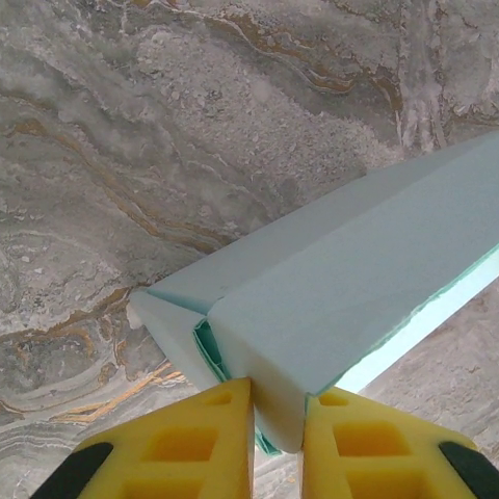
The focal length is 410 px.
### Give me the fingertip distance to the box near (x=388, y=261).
About 4.2 centimeters from the box near (x=388, y=261).

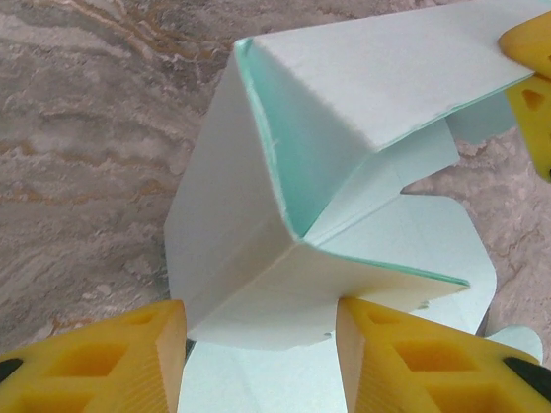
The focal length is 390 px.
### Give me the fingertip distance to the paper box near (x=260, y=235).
About 2.8 centimeters from the paper box near (x=260, y=235).

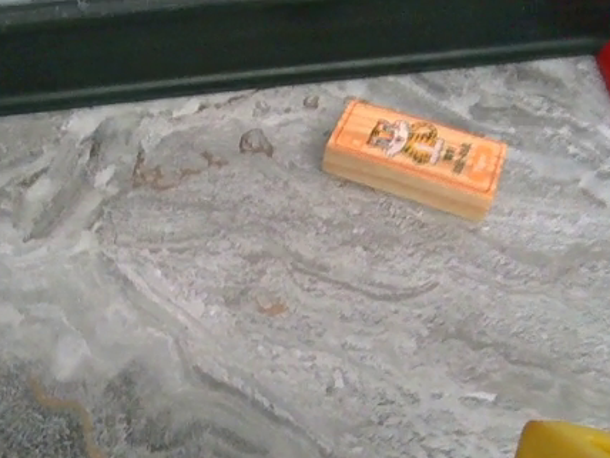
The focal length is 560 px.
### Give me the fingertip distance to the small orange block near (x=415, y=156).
About 14.3 centimeters from the small orange block near (x=415, y=156).

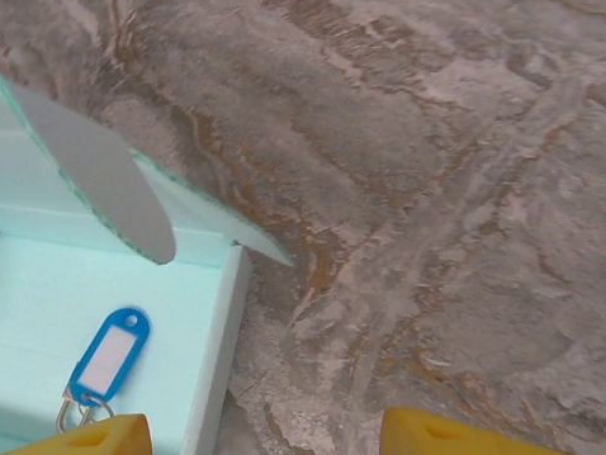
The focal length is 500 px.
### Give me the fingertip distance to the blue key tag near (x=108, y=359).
About 15.7 centimeters from the blue key tag near (x=108, y=359).

